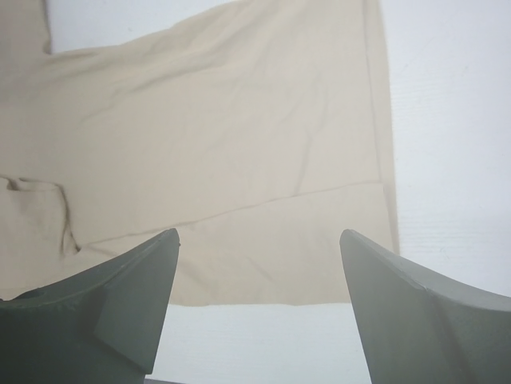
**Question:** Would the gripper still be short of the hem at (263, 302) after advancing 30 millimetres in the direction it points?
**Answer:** Yes.

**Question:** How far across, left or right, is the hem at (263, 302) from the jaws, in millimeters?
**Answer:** Right 3 millimetres.

